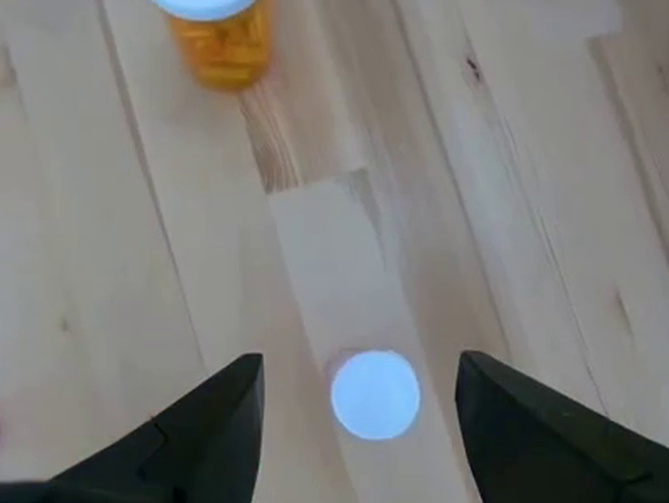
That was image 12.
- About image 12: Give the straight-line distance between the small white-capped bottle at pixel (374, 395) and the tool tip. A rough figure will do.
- 5 centimetres.
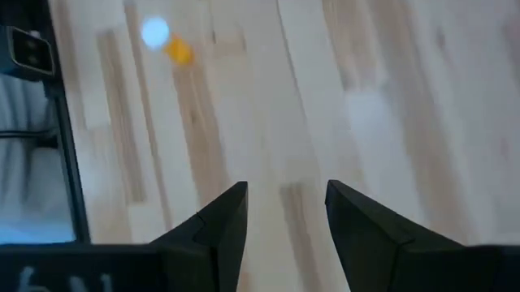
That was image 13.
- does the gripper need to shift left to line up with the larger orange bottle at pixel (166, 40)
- Yes.
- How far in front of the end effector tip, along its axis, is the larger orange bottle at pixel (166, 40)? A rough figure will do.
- 16 centimetres.
